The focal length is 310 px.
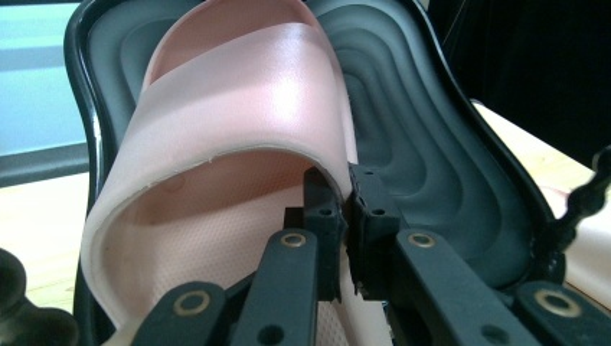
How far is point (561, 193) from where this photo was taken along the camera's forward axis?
394mm

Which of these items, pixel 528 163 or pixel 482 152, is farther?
pixel 528 163

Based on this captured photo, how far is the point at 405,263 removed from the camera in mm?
65

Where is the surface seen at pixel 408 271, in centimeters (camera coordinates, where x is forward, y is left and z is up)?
(6.4, -2.1, -2.0)

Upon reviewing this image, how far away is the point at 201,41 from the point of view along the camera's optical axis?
168mm

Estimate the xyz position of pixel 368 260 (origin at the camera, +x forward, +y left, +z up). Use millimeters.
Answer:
(78, -16, -22)

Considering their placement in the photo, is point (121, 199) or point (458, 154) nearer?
point (121, 199)

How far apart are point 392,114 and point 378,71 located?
41 millimetres

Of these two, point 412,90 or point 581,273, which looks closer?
point 412,90

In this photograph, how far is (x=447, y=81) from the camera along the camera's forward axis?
9.96 inches

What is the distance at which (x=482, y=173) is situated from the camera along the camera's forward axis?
228 millimetres

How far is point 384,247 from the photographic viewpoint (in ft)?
0.253

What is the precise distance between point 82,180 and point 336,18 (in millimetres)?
383

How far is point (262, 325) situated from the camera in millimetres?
50

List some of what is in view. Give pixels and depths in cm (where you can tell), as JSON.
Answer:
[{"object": "pink slipper", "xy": [238, 108]}, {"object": "black ribbed shelf", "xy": [404, 108], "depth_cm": 25.0}]

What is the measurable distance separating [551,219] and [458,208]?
5.8 centimetres

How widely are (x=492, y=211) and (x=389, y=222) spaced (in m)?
0.178

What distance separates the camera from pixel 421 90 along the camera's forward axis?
0.841 ft
